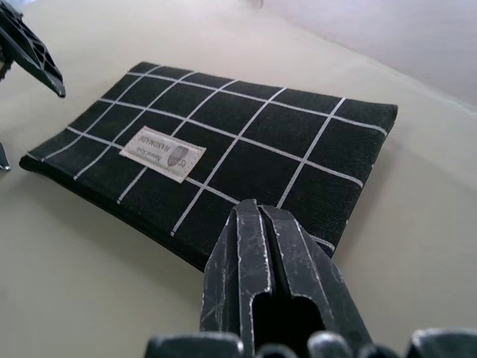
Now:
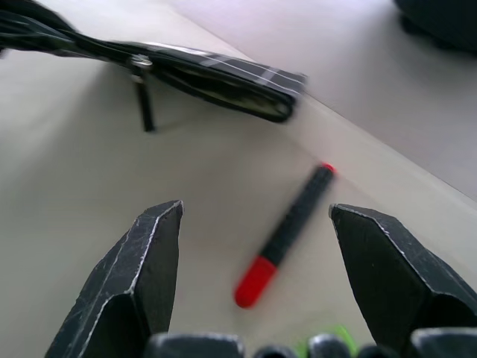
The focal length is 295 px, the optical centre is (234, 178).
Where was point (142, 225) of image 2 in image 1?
on the gripper
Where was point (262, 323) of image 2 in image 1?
out of view
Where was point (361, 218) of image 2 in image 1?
on the gripper
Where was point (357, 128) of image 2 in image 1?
out of view
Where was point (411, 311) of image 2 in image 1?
on the gripper
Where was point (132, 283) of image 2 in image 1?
on the gripper
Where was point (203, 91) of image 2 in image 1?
moved
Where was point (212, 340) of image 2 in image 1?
on the gripper
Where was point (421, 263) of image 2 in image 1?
on the gripper
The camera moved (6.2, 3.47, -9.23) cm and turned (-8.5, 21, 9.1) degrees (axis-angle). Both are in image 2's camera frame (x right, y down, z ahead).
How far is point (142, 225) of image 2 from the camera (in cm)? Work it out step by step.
Match in image 1: it moves with the camera, so can't triangulate
Depth by eye: about 7.4 cm
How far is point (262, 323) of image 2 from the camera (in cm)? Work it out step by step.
Match in image 1: out of view, so can't triangulate
Depth by eye: about 17.6 cm
